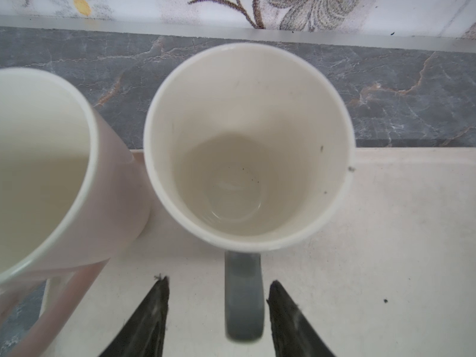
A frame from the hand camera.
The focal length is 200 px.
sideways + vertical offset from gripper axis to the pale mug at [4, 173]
109 millimetres left, 43 millimetres up
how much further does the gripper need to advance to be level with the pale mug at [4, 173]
about 29 millimetres
